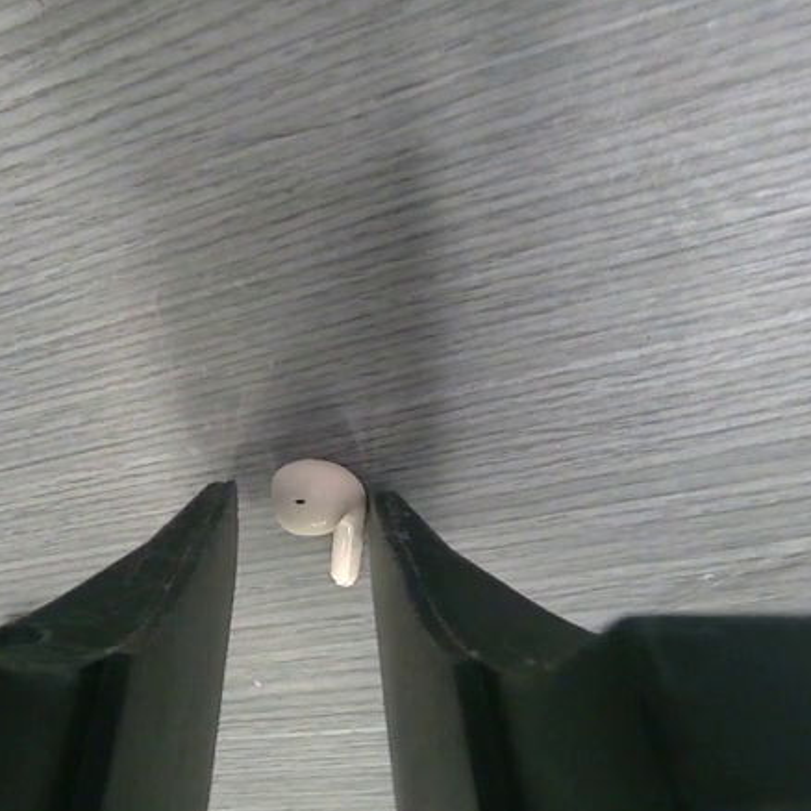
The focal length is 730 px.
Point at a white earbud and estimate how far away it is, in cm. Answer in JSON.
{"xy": [317, 497], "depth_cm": 14.3}
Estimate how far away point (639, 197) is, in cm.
11.7
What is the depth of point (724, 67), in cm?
10.7
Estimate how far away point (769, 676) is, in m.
0.032
